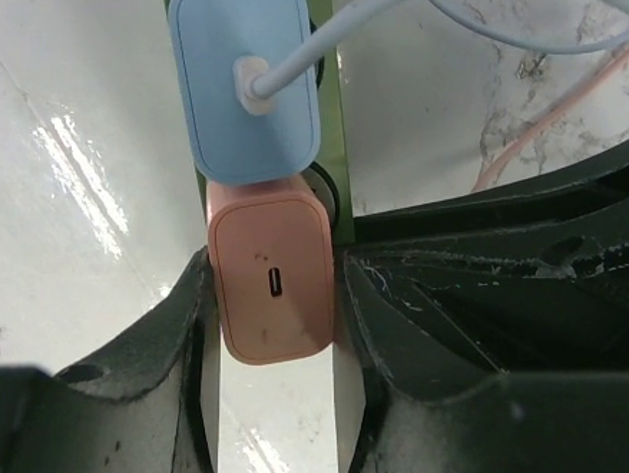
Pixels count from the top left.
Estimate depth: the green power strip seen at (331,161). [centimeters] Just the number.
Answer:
16.4
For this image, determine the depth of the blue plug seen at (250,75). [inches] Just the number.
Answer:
4.3
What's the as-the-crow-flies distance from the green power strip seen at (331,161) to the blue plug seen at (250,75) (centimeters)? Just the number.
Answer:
5.8
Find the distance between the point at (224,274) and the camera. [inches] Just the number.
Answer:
5.0
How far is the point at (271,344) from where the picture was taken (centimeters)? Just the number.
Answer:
13.5
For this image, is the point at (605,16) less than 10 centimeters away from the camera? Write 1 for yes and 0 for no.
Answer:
0
